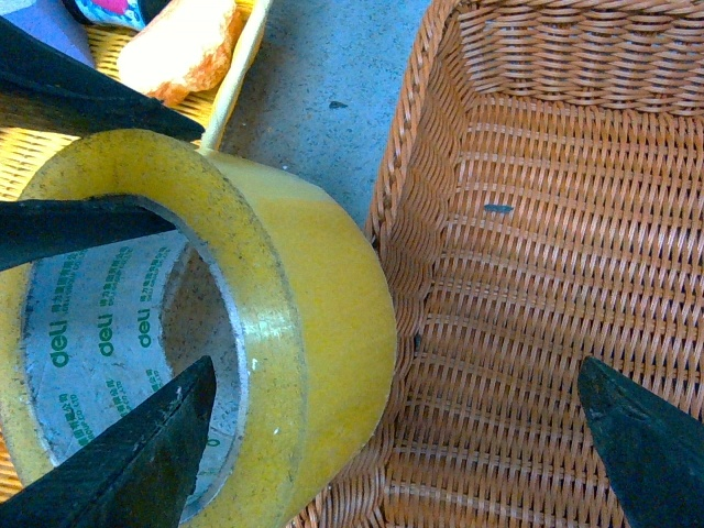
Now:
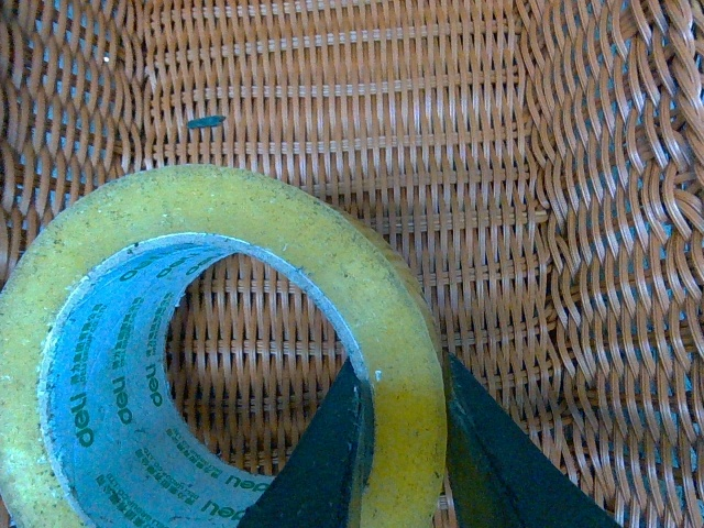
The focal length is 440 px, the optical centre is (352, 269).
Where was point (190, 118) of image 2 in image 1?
[487, 202]
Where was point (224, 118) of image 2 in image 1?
[512, 209]
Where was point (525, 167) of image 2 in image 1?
out of view
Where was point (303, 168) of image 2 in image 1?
[564, 261]
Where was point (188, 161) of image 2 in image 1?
[477, 232]
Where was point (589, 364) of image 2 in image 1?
out of view
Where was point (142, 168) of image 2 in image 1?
[444, 228]
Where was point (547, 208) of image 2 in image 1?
out of view
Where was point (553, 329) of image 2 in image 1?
out of view
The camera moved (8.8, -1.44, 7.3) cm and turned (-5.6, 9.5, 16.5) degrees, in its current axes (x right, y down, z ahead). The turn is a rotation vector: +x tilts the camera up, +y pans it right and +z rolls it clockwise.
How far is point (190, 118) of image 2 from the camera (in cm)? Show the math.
Same point in image 1: (487, 202)
Lens distortion: small
Without the rotation = (487, 202) rotated by (5.6, -9.5, -16.5) degrees = (383, 135)
Shift in x = 383 − 190 = 193 px
Pixels from centre = 383 − 352 = 31 px
Depth = (focal length × move right − pixels from centre × move ahead) ÷ shift = (440 × 8.8 − 31 × 7.3) ÷ 193 = (3872 − 226.3) ÷ 193 = 3645.7 ÷ 193 = 18.9 cm
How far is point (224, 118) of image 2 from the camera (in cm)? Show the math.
Same point in image 1: (512, 209)
Lens distortion: small
Without the rotation = (512, 209) rotated by (5.6, -9.5, -16.5) degrees = (408, 136)
Shift in x = 408 − 224 = 184 px
Pixels from centre = 408 − 352 = 56 px
Depth = (focal length × move right − pixels from centre × move ahead) ÷ shift = (440 × 8.8 − 56 × 7.3) ÷ 184 = (3872 − 408.8) ÷ 184 = 3463.2 ÷ 184 = 18.8 cm
